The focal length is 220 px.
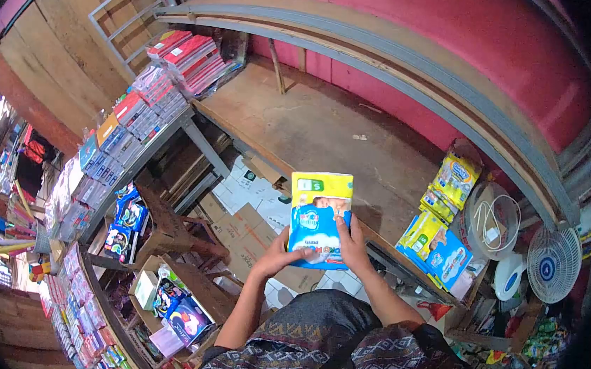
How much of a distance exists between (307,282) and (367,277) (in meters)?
1.04

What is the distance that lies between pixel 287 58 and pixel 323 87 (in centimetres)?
26.8

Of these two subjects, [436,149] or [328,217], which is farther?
[436,149]

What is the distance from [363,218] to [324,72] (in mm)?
707

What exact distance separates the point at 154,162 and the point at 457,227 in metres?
1.90

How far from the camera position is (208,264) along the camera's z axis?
1.33m

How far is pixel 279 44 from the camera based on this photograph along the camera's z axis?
983 mm

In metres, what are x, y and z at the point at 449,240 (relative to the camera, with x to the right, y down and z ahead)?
(0.470, 0.172, 0.517)

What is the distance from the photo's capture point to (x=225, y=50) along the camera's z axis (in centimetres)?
110.6

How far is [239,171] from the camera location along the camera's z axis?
1.71 meters

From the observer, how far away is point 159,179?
1.54m

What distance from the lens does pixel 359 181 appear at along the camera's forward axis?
76.7 centimetres

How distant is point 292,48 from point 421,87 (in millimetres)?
817

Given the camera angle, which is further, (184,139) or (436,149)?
(184,139)

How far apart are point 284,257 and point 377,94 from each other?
826mm

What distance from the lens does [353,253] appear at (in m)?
0.42

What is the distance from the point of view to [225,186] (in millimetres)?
1652

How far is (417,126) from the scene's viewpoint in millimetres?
837

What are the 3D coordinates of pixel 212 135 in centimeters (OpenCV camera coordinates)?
(-54.0, -32.0, 132.0)

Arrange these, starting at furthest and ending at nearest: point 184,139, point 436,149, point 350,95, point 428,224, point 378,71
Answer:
point 184,139 > point 350,95 > point 436,149 > point 428,224 > point 378,71

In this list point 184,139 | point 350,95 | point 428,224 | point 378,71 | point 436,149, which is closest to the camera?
point 378,71

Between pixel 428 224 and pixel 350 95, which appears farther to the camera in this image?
pixel 350 95

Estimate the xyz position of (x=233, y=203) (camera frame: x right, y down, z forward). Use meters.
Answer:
(-0.476, 0.145, 1.599)
